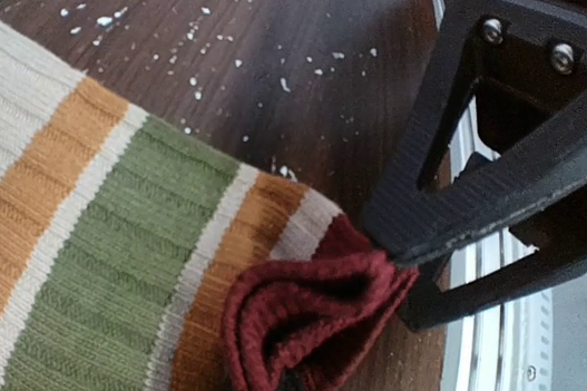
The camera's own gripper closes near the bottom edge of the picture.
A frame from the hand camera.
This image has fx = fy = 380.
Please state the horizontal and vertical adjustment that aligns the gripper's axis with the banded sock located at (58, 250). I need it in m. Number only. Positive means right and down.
(-0.050, -0.039)
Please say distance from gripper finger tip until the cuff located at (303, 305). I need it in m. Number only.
0.032
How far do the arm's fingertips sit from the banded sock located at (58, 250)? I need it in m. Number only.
0.064
